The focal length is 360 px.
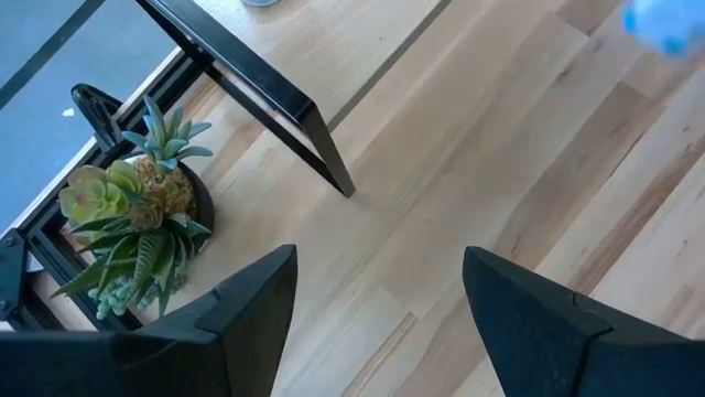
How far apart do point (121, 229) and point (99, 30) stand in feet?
5.32

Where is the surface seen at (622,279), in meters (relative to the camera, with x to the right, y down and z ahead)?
(0.219, 0.064, 0.288)

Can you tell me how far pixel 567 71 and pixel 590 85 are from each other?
2.4 cm

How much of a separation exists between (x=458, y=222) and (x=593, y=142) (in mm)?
136

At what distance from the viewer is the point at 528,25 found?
33.4cm

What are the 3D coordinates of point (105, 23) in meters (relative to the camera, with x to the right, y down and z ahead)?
(-1.002, -0.713, 1.415)

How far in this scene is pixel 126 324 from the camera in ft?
1.04

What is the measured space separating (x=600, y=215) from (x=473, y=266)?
26.5 centimetres

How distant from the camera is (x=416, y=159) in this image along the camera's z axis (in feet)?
1.07

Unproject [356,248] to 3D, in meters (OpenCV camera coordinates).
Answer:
(0.001, 0.042, 0.319)

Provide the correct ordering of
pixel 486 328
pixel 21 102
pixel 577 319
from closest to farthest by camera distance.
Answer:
pixel 577 319 < pixel 486 328 < pixel 21 102

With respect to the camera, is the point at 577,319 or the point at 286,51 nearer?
the point at 577,319

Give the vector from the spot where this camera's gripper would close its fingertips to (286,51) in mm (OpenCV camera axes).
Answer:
(-47, -100, 82)

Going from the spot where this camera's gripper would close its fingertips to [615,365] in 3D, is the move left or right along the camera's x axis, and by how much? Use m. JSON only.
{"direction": "right", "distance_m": 0.029}

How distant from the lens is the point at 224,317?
0.207ft

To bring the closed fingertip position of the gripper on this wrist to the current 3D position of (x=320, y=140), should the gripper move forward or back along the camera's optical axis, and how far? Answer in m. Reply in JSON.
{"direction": "forward", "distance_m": 0.070}

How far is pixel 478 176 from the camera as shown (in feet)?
1.04

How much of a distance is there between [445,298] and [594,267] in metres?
0.12

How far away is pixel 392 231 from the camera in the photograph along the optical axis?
31.8cm

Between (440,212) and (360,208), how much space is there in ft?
0.23

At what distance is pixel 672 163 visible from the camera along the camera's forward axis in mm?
298

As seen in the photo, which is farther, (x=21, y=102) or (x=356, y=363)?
(x=21, y=102)

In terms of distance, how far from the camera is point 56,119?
4.498 ft

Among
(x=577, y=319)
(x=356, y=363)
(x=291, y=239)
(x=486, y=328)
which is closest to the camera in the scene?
(x=577, y=319)

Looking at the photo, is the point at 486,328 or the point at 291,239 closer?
the point at 486,328

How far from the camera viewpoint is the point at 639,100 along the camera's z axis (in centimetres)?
31.0

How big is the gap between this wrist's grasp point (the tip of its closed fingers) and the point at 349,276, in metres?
0.21
